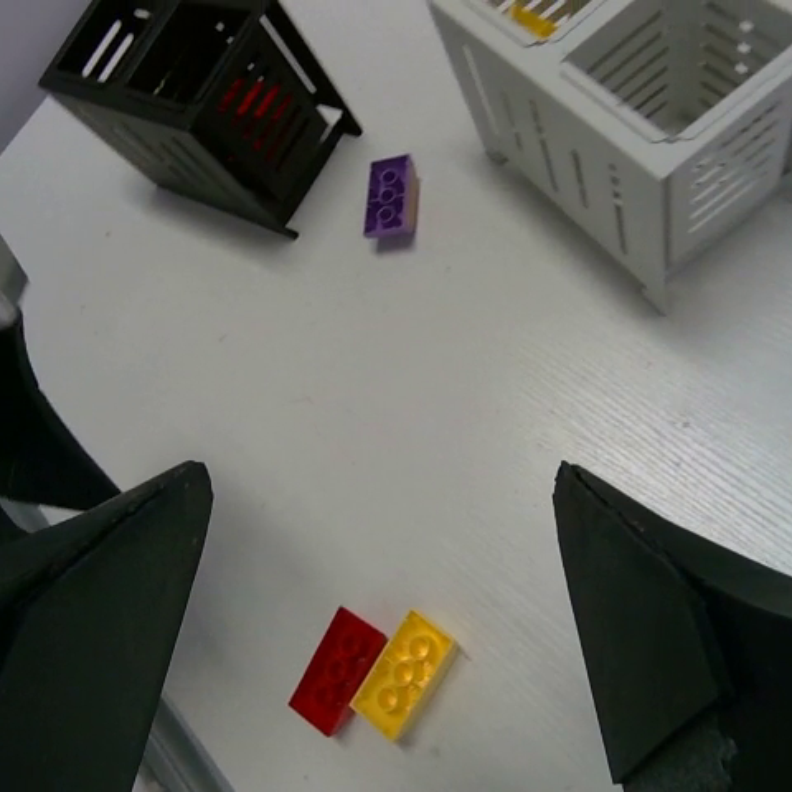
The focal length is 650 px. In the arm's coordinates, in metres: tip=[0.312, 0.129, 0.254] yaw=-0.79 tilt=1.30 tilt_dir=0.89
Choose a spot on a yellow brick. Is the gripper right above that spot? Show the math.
Yellow brick: at (411, 667)
Spot straight below the gripper: (555, 592)
Gap right in the picture ≈ -0.077 m
Gap up in the picture ≈ -0.039 m
Picture right, in the arm's axes = (cos(yaw), sin(yaw)) = (cos(-0.79), sin(-0.79)) = (0.704, -0.710)
Picture up, in the arm's axes = (-sin(yaw), cos(yaw)) = (0.710, 0.704)
Move = gap right · picture right + gap up · picture up = -0.077 · (0.704, -0.710) + (-0.039) · (0.710, 0.704) = (-0.082, 0.027) m
New position = tip + move = (0.312, 0.129) + (-0.082, 0.027) = (0.230, 0.156) m
Length of the move = √((-0.082)² + 0.027²) = 0.086 m
Lined up (within 0.02 m)? 0.086 ≥ 0.02, so no
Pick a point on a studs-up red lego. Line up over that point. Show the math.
Studs-up red lego: at (352, 644)
Spot straight below the gripper: (555, 592)
Gap right in the picture ≈ -0.114 m
Gap up in the picture ≈ -0.027 m
Picture right, in the arm's axes = (cos(yaw), sin(yaw)) = (cos(-0.79), sin(-0.79)) = (0.704, -0.710)
Picture up, in the arm's axes = (-sin(yaw), cos(yaw)) = (0.710, 0.704)
Move = gap right · picture right + gap up · picture up = -0.114 · (0.704, -0.710) + (-0.027) · (0.710, 0.704) = (-0.099, 0.062) m
New position = tip + move = (0.312, 0.129) + (-0.099, 0.062) = (0.213, 0.191) m
Length of the move = √((-0.099)² + 0.062²) = 0.117 m
Already lined up (within 0.02 m)? 0.117 ≥ 0.02, so no
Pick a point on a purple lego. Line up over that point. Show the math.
Purple lego: at (393, 177)
Spot straight below the gripper: (555, 592)
Gap right in the picture ≈ -0.090 m
Gap up in the picture ≈ 0.294 m
Picture right, in the arm's axes = (cos(yaw), sin(yaw)) = (cos(-0.79), sin(-0.79)) = (0.704, -0.710)
Picture up, in the arm's axes = (-sin(yaw), cos(yaw)) = (0.710, 0.704)
Move = gap right · picture right + gap up · picture up = -0.090 · (0.704, -0.710) + 0.294 · (0.710, 0.704) = (0.145, 0.271) m
New position = tip + move = (0.312, 0.129) + (0.145, 0.271) = (0.457, 0.400) m
Length of the move = √(0.145² + 0.271²) = 0.307 m
Already lined up (within 0.02 m)? 0.307 ≥ 0.02, so no
